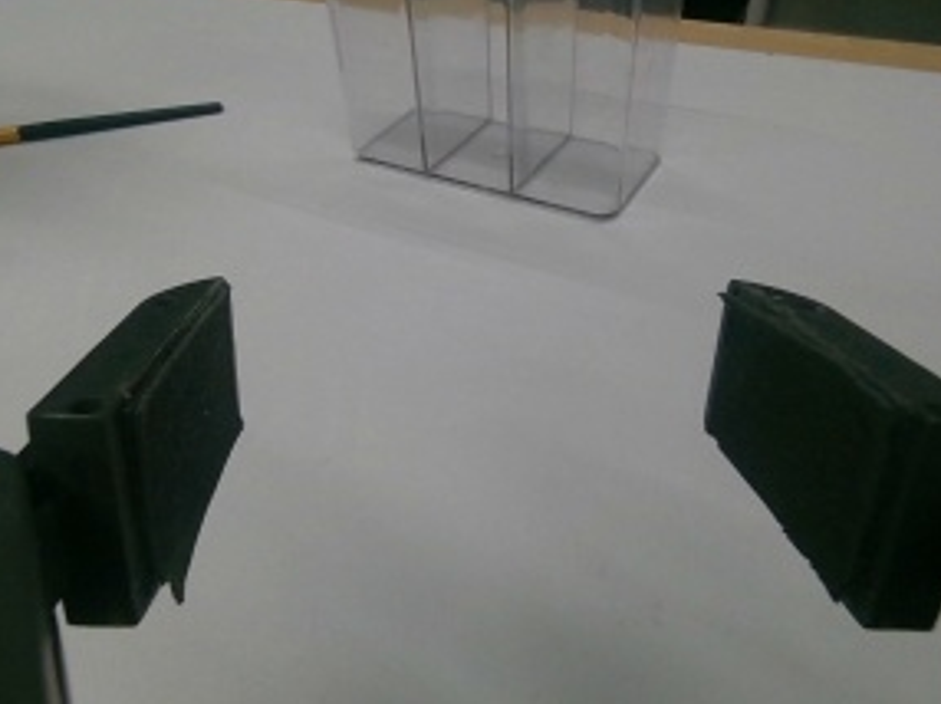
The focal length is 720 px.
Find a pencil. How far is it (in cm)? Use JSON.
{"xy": [50, 129], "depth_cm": 37.7}
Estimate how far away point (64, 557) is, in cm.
7.0
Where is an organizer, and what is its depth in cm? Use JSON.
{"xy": [508, 11], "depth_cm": 23.9}
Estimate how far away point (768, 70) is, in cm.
36.1
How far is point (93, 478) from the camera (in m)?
0.07
